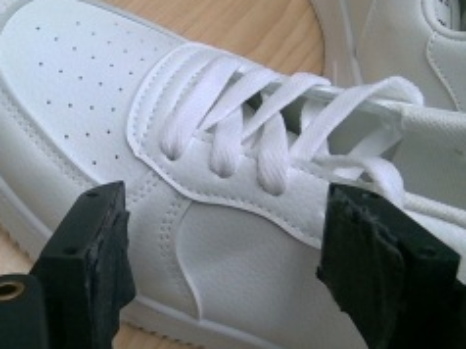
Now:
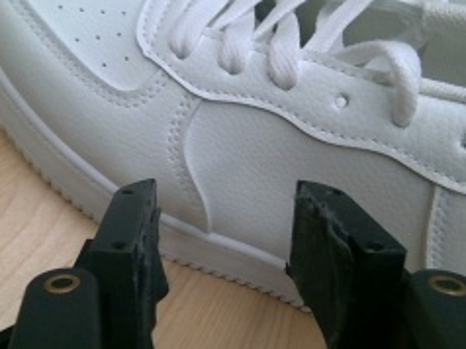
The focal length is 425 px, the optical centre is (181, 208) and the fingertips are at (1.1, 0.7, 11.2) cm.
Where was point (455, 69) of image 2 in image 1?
[429, 161]
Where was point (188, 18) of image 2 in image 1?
[179, 119]
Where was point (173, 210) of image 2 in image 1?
[165, 299]
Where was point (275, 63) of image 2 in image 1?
[264, 171]
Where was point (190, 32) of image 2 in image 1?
[181, 134]
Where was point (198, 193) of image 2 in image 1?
[189, 286]
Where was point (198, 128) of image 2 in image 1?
[189, 227]
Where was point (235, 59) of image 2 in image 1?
[225, 163]
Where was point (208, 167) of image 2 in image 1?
[199, 262]
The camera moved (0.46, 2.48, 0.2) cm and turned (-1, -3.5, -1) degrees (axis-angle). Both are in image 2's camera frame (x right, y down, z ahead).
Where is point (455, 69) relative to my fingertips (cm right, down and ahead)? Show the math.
Same point in image 1: (429, 161)
Lens distortion: small
With the camera's turn undone = (429, 161) rotated by (1, 3.5, 1) degrees = (467, 156)
Shift in y = 156 - 69 = 87 px
Pixels from centre = 156 - 208 = -52 px
Depth = (focal length * move down - pixels from centre * move ahead) / shift = (425 * 2.48 - (-52) * 0.2) / 87 = (1054 - (-10.4)) / 87 = 1064.4 / 87 = 12.2 cm
Right of the camera = (x - centre x) * depth / focal length = (455 - 181) * 12.2 / 425 = 7.9 cm
Down from the camera = (y - centre y) * depth / focal length = (69 - 208) * 12.2 / 425 = -4.0 cm
From the fingertips = (right, down, depth) - fingertips = (7.9, -4.0, 12.2) - (1.1, 0.7, 11.2) = (6.8, -4.7, 1.0) cm
Between the fingers? no
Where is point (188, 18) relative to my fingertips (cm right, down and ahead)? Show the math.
Same point in image 1: (179, 119)
Lens distortion: small
With the camera's turn undone = (179, 119) rotated by (1, 3.5, 1) degrees = (207, 111)
Shift in y = 111 - 18 = 93 px
Pixels from centre = 111 - 208 = -97 px
Depth = (focal length * move down - pixels from centre * move ahead) / shift = (425 * 2.48 - (-97) * 0.2) / 93 = (1054 - (-19.4)) / 93 = 1073.4 / 93 = 11.5 cm
Right of the camera = (x - centre x) * depth / focal length = (188 - 181) * 11.5 / 425 = 0.2 cm
Down from the camera = (y - centre y) * depth / focal length = (18 - 208) * 11.5 / 425 = -5.1 cm
From the fingertips = (right, down, depth) - fingertips = (0.2, -5.1, 11.5) - (1.1, 0.7, 11.2) = (-0.9, -5.8, 0.3) cm
Between the fingers? no
